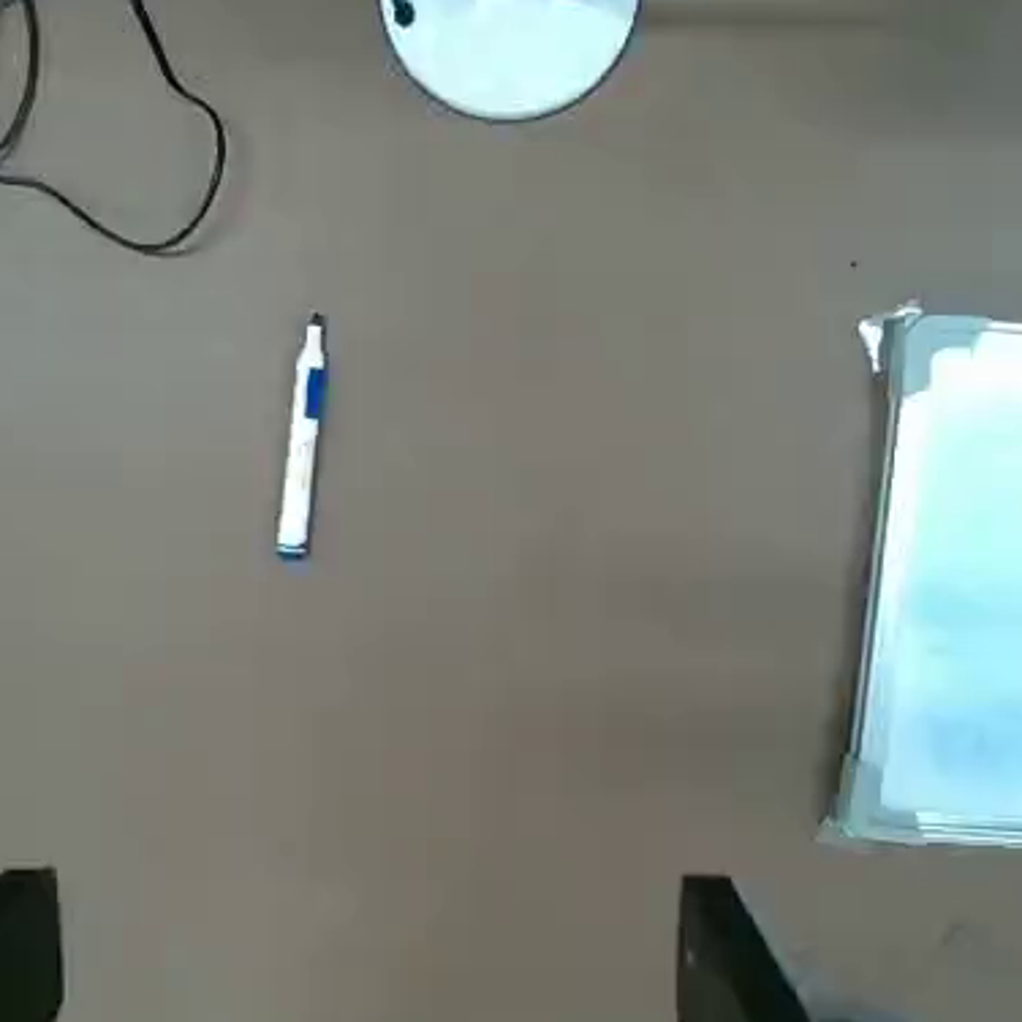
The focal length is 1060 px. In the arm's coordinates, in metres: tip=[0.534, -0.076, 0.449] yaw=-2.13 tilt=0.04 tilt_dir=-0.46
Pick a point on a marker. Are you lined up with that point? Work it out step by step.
Marker: pixel (300, 441)
Where the gripper would land: (433, 572)
Error right in the image ≈ -0.074 m
Error up in the image ≈ 0.074 m
Image right, in the arm's axes = (cos(yaw), sin(yaw)) = (cos(-2.13), sin(-2.13)) = (-0.531, -0.848)
Image up, in the arm's axes = (-sin(yaw), cos(yaw)) = (0.848, -0.531)
Move = error right × image right + error up × image up = -0.074 × (-0.531, -0.848) + 0.074 × (0.848, -0.531) = (0.102, 0.023) m
Target = tip + move = (0.534, -0.076) + (0.102, 0.023) = (0.636, -0.053) m
Distance to move = √(0.102² + 0.023²) = 0.105 m
Lined up (within 0.02 m)? 0.105 ≥ 0.02, so no
